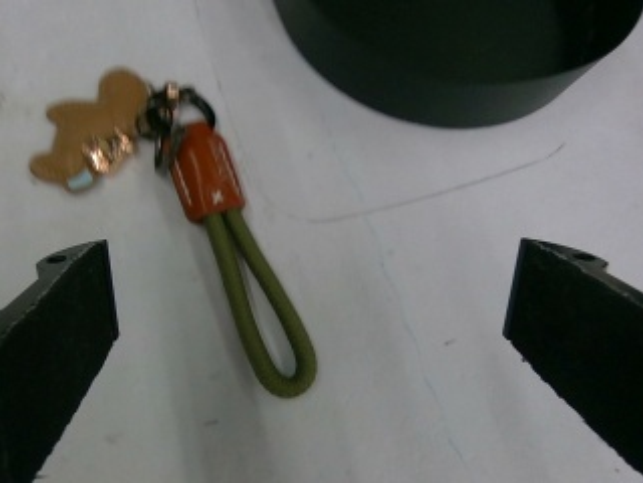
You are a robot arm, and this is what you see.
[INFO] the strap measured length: 7 cm.
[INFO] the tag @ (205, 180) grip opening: 2 cm.
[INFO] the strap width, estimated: 2 cm.
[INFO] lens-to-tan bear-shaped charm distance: 17 cm.
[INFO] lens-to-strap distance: 16 cm.
